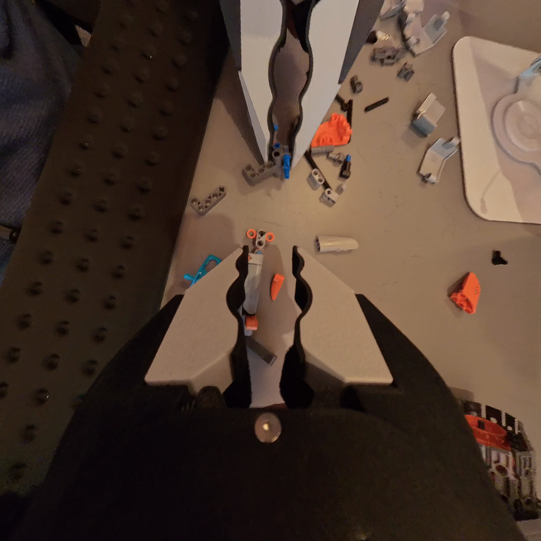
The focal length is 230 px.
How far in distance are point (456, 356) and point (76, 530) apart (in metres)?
0.293

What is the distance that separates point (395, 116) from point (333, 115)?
81 millimetres

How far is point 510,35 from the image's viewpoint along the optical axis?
29.2cm

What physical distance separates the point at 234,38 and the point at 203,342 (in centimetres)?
17.9

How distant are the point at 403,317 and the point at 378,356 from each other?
182mm

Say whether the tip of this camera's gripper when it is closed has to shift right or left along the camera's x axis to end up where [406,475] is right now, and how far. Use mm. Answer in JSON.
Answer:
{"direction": "right", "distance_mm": 25}

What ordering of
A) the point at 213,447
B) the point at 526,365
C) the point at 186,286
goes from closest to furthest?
the point at 213,447
the point at 186,286
the point at 526,365

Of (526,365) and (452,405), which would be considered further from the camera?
(526,365)

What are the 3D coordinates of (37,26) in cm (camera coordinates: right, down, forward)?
(-19.4, -20.3, 18.9)

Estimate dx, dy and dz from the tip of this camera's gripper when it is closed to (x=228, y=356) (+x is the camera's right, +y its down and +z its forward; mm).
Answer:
(-13, 41, -84)

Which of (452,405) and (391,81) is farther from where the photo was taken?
(391,81)

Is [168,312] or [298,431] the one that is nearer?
[298,431]

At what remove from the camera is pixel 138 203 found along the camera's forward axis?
169 mm

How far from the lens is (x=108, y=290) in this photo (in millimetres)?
159

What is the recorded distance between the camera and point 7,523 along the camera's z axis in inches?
5.27

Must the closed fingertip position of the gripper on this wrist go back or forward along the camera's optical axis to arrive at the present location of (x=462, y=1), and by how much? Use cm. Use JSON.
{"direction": "forward", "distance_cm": 13.1}

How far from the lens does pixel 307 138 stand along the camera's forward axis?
0.578ft

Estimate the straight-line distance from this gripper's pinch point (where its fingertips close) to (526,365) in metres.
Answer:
0.309

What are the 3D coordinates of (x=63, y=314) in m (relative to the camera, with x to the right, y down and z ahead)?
(-0.139, 0.029, 0.152)

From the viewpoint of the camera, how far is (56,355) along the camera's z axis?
0.149 m

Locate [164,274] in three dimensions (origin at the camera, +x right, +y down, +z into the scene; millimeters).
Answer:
(-83, 3, 177)

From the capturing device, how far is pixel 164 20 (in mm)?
188

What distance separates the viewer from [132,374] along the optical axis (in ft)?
0.208

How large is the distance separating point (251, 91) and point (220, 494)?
202 mm

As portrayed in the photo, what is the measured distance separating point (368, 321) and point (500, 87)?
0.391m

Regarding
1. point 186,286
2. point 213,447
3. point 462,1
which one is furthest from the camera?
point 462,1

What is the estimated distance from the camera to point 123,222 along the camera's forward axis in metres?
0.166
